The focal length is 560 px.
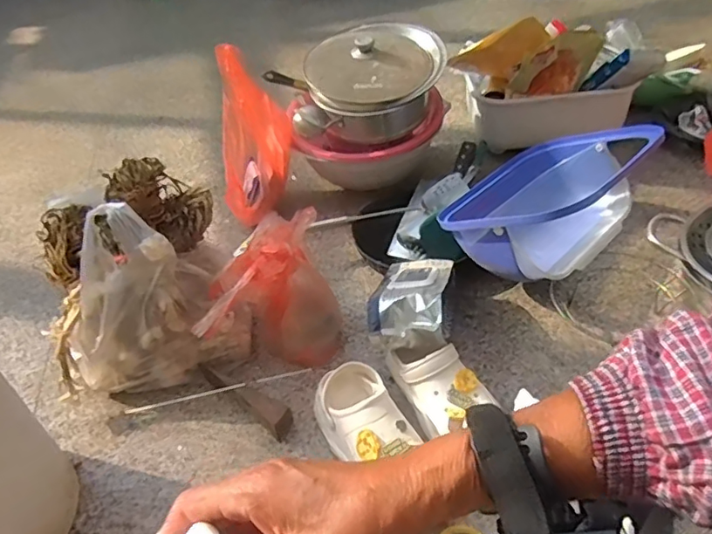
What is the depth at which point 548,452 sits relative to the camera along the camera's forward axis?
0.290 meters

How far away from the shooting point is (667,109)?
4.734 feet

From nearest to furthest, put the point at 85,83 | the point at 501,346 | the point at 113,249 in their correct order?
the point at 113,249 → the point at 501,346 → the point at 85,83

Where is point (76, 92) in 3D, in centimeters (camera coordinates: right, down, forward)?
(-104.1, -64.8, 206.9)

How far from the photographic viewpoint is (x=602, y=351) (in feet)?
2.942

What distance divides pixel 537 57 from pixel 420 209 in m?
0.414

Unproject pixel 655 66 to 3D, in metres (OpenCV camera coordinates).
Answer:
(0.671, -0.449, 1.245)

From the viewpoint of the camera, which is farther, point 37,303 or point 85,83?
point 85,83

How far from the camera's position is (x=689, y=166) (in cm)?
132.8

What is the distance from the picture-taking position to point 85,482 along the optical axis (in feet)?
2.677

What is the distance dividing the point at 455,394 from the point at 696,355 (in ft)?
1.648

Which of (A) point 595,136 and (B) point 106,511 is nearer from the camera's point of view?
(B) point 106,511

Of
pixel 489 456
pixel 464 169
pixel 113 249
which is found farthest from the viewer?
pixel 464 169

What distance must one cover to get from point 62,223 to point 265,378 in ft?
1.392

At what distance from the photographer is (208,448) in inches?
33.16

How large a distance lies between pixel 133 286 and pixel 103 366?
0.150m

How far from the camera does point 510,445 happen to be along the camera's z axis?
283 millimetres

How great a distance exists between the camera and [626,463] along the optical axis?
28.6 centimetres

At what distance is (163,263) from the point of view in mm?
823

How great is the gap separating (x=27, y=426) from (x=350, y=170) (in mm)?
858

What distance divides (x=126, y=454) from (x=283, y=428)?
0.250 m

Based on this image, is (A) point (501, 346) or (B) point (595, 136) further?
(B) point (595, 136)

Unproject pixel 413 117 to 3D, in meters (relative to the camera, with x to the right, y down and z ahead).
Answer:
(0.129, -0.338, 1.255)
